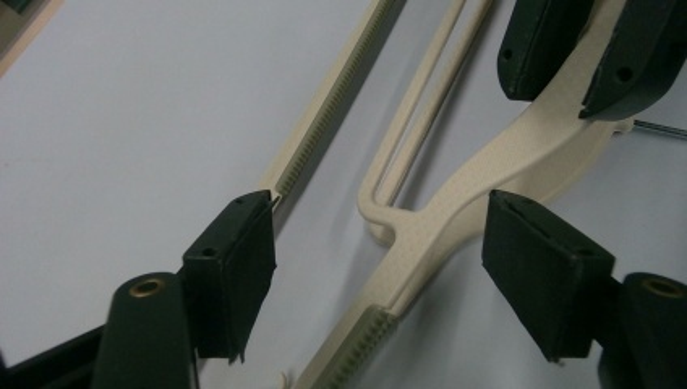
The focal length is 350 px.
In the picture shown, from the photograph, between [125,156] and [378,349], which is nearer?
[378,349]

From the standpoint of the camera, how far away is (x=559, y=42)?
99mm

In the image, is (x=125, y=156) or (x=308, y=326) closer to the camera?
(x=308, y=326)

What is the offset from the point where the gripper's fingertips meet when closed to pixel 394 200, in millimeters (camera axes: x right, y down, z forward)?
(11, -5, 33)

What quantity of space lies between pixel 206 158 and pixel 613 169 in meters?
0.18

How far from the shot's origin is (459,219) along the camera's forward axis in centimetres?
13.1

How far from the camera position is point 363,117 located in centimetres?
17.0

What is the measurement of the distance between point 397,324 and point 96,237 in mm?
172

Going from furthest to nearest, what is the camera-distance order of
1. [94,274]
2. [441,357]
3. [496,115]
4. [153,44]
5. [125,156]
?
[153,44]
[125,156]
[94,274]
[496,115]
[441,357]

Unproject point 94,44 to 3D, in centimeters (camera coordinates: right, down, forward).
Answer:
(-20.5, -12.3, 28.6)

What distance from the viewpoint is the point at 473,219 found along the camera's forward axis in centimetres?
12.8

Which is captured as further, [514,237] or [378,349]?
[378,349]

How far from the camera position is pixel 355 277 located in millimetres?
138

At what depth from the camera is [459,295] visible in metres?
0.12

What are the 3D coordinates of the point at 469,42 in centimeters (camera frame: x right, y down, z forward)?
(6.0, -7.3, 16.8)

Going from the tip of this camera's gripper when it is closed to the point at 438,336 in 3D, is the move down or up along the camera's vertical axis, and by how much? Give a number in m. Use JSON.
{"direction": "down", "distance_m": 0.041}

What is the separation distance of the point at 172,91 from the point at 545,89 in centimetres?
21.4

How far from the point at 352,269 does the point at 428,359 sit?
4.2 cm

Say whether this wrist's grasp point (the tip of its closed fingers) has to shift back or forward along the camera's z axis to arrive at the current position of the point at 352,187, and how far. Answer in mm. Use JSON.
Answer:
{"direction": "forward", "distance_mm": 43}

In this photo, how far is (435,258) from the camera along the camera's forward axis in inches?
5.09

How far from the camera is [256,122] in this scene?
0.19 m

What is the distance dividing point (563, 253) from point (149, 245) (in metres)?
0.18

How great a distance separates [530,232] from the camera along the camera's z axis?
0.249 ft

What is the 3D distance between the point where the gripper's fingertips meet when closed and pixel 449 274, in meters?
0.04

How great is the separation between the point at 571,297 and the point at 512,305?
21 mm

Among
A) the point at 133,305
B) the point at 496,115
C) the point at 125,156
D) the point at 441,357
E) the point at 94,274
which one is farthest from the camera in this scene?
the point at 125,156

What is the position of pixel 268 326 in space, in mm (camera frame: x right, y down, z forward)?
(-31, 53, 141)
